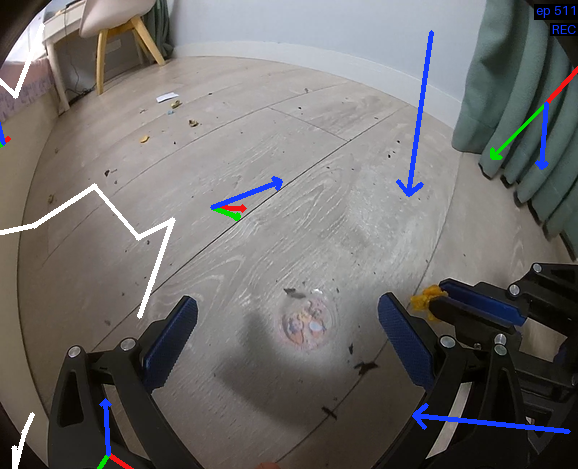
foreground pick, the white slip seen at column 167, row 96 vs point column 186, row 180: Point column 186, row 180
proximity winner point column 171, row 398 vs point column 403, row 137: Point column 171, row 398
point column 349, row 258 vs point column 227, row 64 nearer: Point column 349, row 258
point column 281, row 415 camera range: 11.9cm
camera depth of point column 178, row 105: 38.6cm
